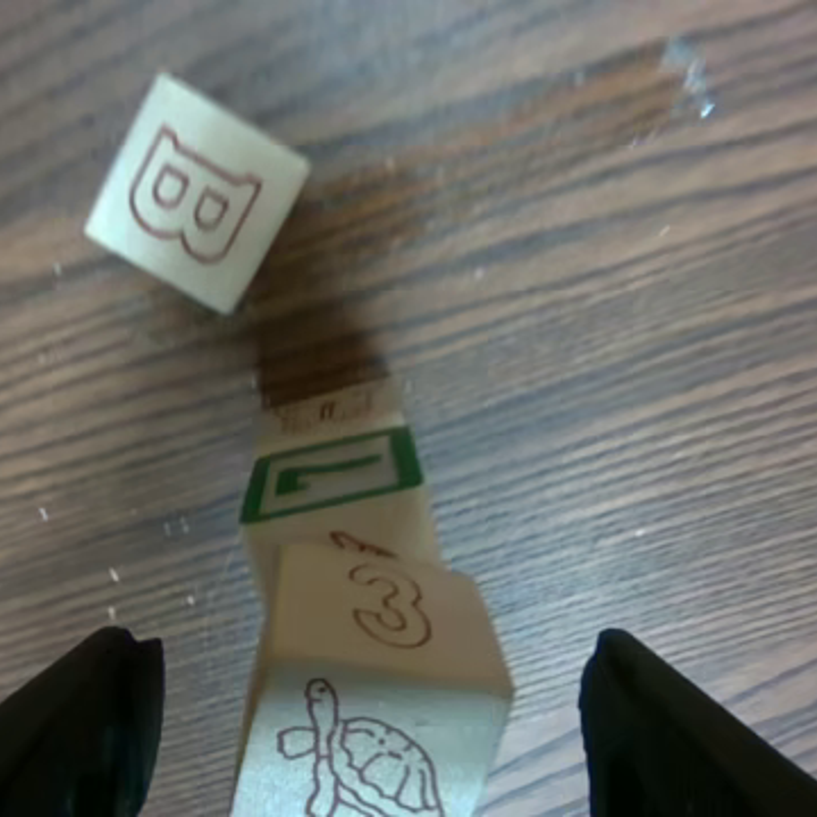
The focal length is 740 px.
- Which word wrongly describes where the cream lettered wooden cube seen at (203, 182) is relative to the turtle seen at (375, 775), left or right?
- Right.
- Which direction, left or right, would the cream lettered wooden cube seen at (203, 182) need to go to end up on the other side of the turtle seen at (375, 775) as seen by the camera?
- Right.
